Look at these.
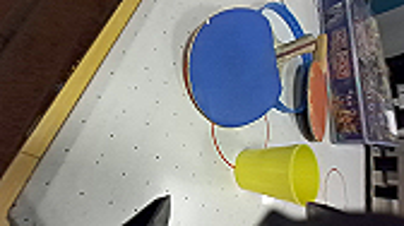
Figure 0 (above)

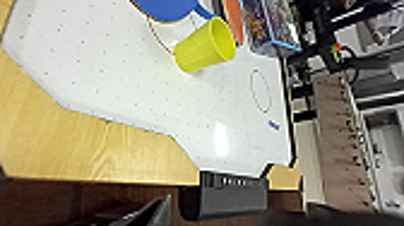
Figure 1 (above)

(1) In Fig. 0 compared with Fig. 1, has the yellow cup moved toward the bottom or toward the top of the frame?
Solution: toward the bottom
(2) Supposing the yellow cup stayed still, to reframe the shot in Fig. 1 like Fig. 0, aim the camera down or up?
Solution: up
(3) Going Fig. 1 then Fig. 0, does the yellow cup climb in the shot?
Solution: no
